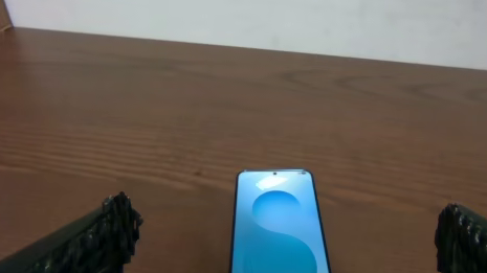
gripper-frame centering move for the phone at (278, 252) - left by 0.006 metres, then down by 0.147 metres
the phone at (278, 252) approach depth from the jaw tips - 0.114 metres
